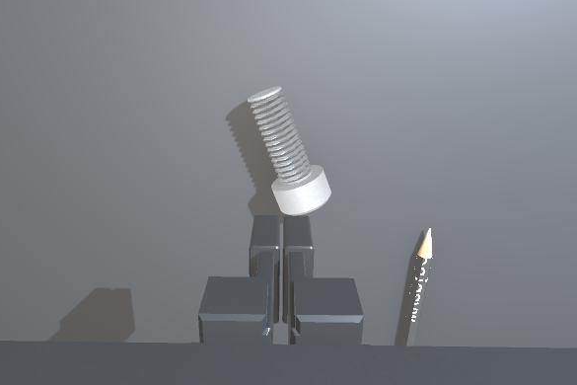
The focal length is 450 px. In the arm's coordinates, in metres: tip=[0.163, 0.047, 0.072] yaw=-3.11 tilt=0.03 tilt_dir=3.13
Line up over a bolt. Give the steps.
Bolt: pixel (288, 156)
Spot straight below the gripper: (277, 159)
Offset right in the picture ~ 0.006 m
Offset up in the picture ~ 0.003 m
Picture right, in the arm's axes = (cos(yaw), sin(yaw)) = (cos(-3.11), sin(-3.11)) = (-1.000, -0.032)
Picture up, in the arm's axes = (-sin(yaw), cos(yaw)) = (0.032, -1.000)
Move = offset right * picture right + offset up * picture up = 0.006 * (-1.000, -0.032) + 0.003 * (0.032, -1.000) = (-0.006, -0.003) m
New position = tip + move = (0.163, 0.047) + (-0.006, -0.003) = (0.157, 0.044) m
Length of the move = sqrt((-0.006)**2 + (-0.003)**2) = 0.007 m
Lined up before the move (within 0.02 m)? 0.007 < 0.02, so yes
